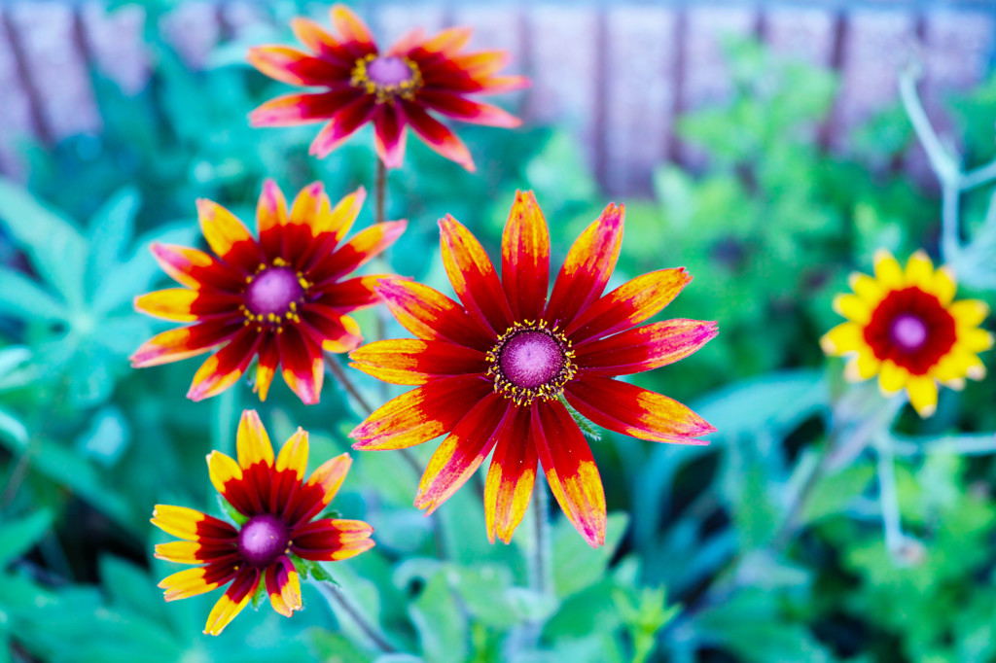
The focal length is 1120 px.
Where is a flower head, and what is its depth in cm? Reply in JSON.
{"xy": [529, 368], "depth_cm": 26.3}
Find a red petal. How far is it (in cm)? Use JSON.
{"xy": [636, 411], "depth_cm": 25.8}
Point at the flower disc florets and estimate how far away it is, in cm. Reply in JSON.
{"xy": [531, 363], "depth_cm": 26.3}
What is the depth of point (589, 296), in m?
0.27
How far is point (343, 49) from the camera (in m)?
0.33
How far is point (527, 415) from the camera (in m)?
0.27
